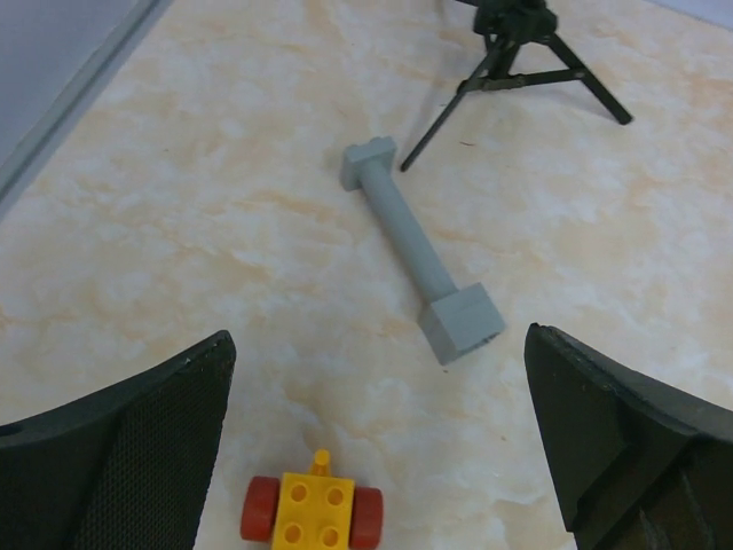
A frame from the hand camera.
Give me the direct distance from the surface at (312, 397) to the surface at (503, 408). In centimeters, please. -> 10.5 cm
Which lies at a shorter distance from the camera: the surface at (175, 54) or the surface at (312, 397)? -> the surface at (312, 397)
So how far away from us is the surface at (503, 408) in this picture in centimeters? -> 27.1 cm
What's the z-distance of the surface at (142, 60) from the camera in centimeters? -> 34.2 cm
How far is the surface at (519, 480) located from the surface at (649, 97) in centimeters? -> 32.0 cm
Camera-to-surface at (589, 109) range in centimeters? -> 37.3 cm
